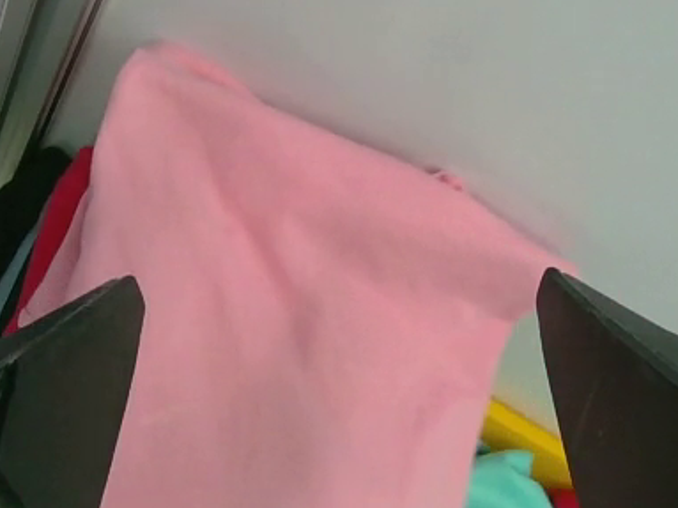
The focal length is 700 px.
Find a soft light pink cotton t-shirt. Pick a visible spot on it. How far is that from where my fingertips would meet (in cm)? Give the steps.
Where the fingertips would meet: at (336, 295), depth ≈ 14.9 cm
Soft light pink cotton t-shirt: at (337, 294), depth ≈ 32.9 cm
Ahead = object depth - fingertip depth = 32.9 - 14.9 = 18.0 cm
Right of the fingertips ≈ -0.2 cm
Down from the fingertips ≈ 2.2 cm
Distance = √(ahead² + right² + down²) = √(18.0² + (-0.2)² + 2.2²) = 18.1 cm
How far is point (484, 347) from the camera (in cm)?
37.0
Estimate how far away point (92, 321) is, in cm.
12.0
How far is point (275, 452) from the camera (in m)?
0.292
